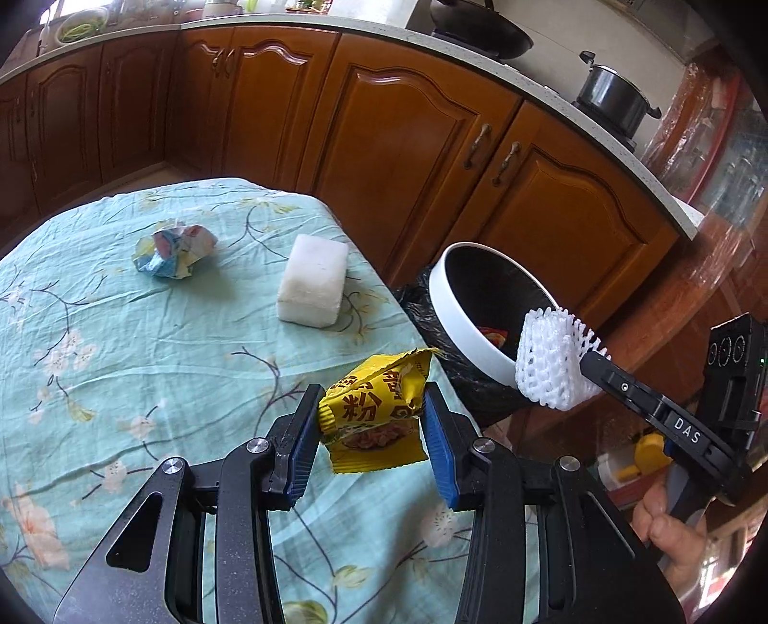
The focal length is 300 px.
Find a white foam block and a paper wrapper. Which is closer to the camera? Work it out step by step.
White foam block: at (310, 291), depth: about 22.1 cm
Paper wrapper: at (177, 246), depth: about 19.8 cm
Depths: 19.8 < 22.1
Closer to the camera: paper wrapper
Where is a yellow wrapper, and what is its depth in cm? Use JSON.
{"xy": [369, 412], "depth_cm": 9.9}
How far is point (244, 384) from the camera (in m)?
0.185
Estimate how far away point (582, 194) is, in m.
0.456
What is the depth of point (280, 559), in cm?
11.9
